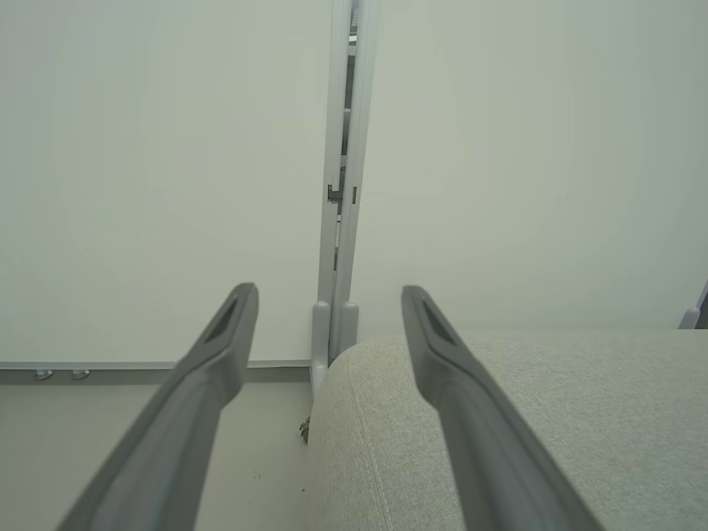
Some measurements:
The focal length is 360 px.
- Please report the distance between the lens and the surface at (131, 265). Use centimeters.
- 71.0cm
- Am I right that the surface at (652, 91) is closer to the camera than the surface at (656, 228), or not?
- yes
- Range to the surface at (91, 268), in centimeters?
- 69.6cm
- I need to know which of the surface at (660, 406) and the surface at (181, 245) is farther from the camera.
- the surface at (181, 245)
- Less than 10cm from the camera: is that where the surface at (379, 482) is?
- no
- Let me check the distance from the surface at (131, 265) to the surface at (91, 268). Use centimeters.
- 8.5cm
